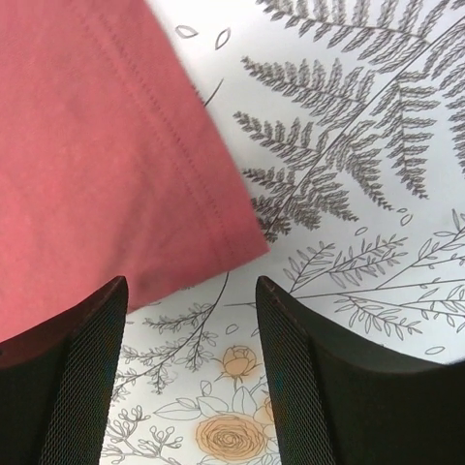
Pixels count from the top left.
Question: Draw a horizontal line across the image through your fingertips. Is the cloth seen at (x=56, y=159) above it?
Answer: Yes.

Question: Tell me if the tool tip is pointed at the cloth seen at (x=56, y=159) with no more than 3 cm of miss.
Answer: No.

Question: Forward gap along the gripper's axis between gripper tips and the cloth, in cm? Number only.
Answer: 3.7

